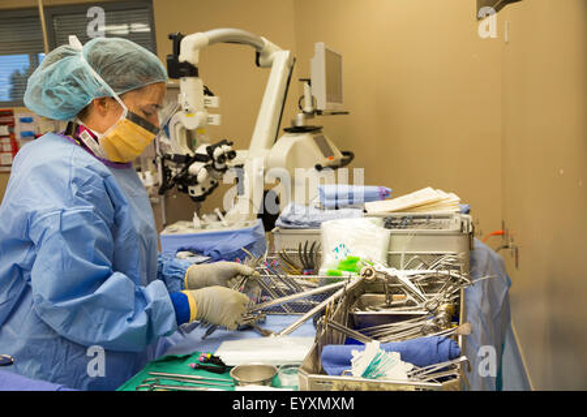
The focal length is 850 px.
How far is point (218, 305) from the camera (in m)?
1.616
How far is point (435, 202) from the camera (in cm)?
208.4
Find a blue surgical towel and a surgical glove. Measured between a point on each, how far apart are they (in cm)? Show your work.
Blue surgical towel: pixel (405, 349), depth ≈ 140.5 cm
Surgical glove: pixel (215, 274), depth ≈ 181.6 cm
Gap across the image ≈ 36.4 cm
Depth gap = 181.6 - 140.5 = 41.1 cm
Distance = √(gap across the image² + depth gap²) = √(36.4² + 41.1²) = 54.9 cm
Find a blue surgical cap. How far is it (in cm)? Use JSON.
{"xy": [80, 81], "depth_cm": 169.3}
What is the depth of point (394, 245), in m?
1.914
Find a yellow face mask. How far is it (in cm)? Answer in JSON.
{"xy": [127, 137], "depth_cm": 171.6}
